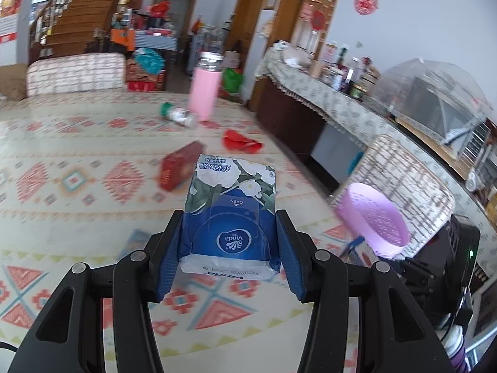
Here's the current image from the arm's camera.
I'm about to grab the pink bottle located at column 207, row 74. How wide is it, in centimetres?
7.2 cm
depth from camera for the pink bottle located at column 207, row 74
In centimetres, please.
49.0 cm
